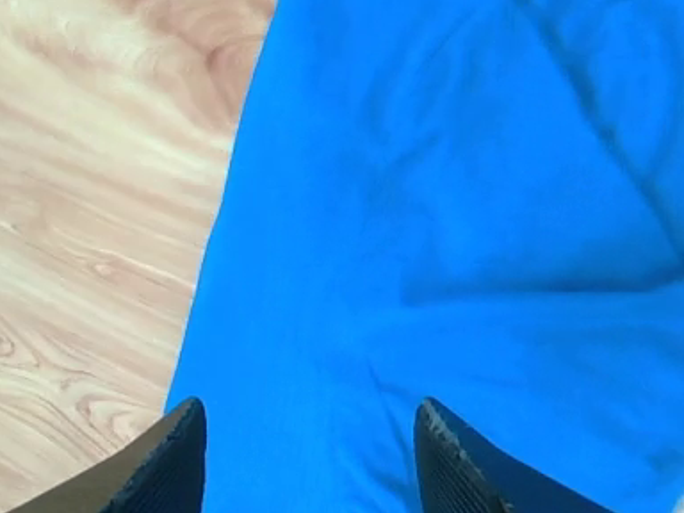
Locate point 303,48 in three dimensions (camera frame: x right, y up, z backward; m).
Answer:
(-0.015, 0.080, -0.274)

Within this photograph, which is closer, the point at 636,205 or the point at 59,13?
the point at 636,205

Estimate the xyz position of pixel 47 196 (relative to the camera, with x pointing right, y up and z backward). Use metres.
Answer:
(-0.146, 0.029, -0.339)

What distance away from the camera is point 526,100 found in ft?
0.817

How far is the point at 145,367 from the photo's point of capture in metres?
0.321

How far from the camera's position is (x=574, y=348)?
0.246 m

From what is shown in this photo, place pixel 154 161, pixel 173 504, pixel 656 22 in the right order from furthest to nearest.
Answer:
1. pixel 154 161
2. pixel 656 22
3. pixel 173 504

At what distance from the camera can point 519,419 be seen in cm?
25.4

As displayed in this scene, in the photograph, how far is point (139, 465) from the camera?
97mm

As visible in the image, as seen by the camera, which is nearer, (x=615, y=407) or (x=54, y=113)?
(x=615, y=407)

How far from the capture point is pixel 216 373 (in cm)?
29.9

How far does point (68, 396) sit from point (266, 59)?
0.633ft

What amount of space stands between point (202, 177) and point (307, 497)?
0.479 feet

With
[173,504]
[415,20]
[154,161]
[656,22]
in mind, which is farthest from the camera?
[154,161]

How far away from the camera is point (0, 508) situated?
361 millimetres

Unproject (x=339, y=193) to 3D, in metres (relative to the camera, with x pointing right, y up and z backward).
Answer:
(-0.001, 0.024, -0.274)

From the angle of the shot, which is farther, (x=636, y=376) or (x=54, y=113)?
(x=54, y=113)

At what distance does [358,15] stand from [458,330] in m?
0.124

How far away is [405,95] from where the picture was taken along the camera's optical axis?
263 millimetres

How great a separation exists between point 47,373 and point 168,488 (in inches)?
10.78

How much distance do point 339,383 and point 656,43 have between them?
0.166 m

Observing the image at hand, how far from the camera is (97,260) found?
33.0cm

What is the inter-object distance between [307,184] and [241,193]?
0.029 metres
